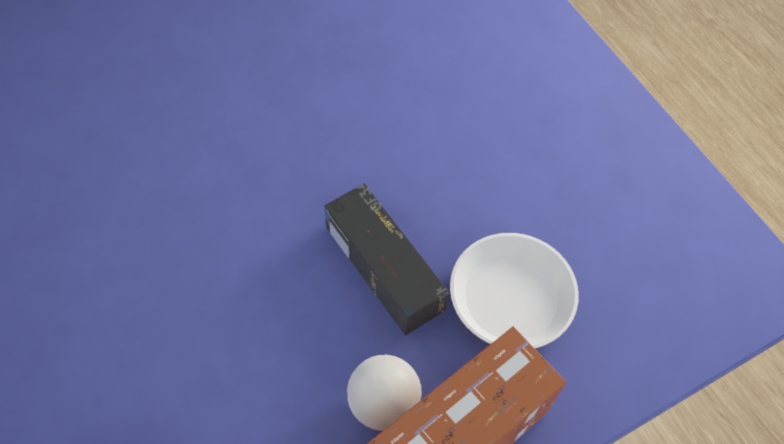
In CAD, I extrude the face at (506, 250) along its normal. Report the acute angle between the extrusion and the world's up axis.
49°.
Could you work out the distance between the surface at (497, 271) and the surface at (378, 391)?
19 centimetres.
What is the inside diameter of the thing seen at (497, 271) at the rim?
11 centimetres.
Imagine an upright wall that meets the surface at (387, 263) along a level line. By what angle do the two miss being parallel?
90°.
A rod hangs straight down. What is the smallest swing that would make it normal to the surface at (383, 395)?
22°.
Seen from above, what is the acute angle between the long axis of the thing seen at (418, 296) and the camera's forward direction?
37°.
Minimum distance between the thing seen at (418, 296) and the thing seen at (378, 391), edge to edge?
4 centimetres.
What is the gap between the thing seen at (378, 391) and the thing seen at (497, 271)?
7 centimetres.
